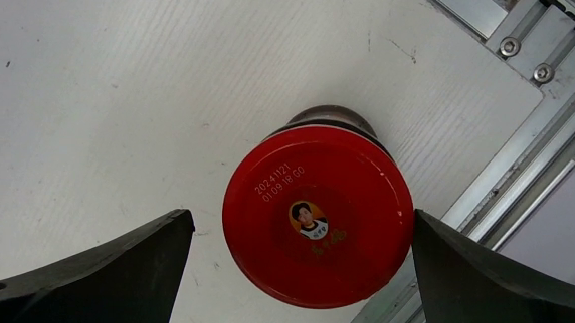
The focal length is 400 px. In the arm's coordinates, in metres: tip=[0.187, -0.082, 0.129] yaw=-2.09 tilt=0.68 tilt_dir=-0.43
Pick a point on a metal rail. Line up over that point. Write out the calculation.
Metal rail: pixel (558, 100)
Spot straight below the gripper: (300, 220)
Gap right in the picture ~ 0.157 m
Gap up in the picture ~ 0.045 m
Picture right, in the arm's axes = (cos(yaw), sin(yaw)) = (cos(-2.09), sin(-2.09)) = (-0.496, -0.868)
Picture up, in the arm's axes = (-sin(yaw), cos(yaw)) = (0.868, -0.496)
Move = gap right * picture right + gap up * picture up = 0.157 * (-0.496, -0.868) + 0.045 * (0.868, -0.496) = (-0.039, -0.159) m
Goal = tip + move = (0.187, -0.082) + (-0.039, -0.159) = (0.148, -0.241) m
Length of the move = sqrt((-0.039)**2 + (-0.159)**2) = 0.164 m
Lined up already (within 0.02 m)? 0.164 >= 0.02, so no
